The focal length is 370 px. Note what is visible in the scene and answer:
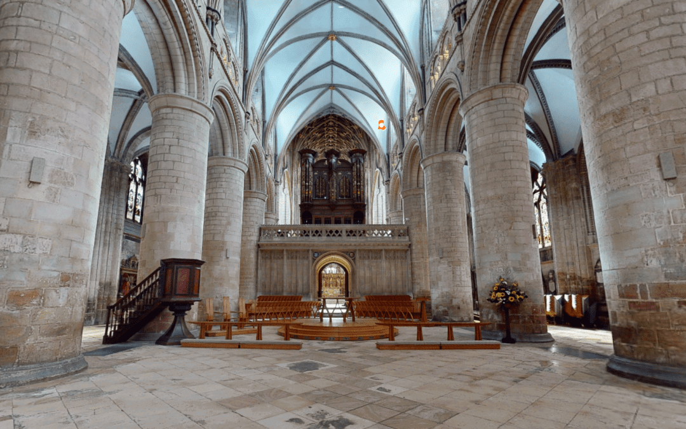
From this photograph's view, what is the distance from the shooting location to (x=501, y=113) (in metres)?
9.23

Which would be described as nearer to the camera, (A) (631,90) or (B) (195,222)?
(A) (631,90)

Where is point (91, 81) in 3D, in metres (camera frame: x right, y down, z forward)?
(-3.57, -1.88, 5.19)

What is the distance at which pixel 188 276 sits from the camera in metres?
7.66

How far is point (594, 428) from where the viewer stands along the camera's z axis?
9.01 feet

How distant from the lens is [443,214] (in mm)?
13531

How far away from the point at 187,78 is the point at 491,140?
8.19 metres

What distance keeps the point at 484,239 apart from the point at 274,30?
1316cm

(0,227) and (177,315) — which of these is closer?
(0,227)

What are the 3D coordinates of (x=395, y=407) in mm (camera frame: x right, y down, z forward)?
(465, 1715, 3250)

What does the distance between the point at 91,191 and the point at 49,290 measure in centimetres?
140

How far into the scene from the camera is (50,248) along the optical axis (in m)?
4.51

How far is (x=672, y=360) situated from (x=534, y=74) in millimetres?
14246

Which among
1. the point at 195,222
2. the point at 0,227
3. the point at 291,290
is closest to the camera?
the point at 0,227

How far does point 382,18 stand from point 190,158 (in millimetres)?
12069

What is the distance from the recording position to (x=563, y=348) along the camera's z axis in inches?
275

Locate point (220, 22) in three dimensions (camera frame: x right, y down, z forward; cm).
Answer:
(-424, -665, 1270)

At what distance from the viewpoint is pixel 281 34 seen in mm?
16719

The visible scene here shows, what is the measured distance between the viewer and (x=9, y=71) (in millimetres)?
4566

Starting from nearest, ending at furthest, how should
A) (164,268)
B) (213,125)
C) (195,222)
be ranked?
(164,268), (195,222), (213,125)

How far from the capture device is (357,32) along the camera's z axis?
18.8 m

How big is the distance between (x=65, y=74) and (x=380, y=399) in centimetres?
560

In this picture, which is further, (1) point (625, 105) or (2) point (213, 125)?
(2) point (213, 125)
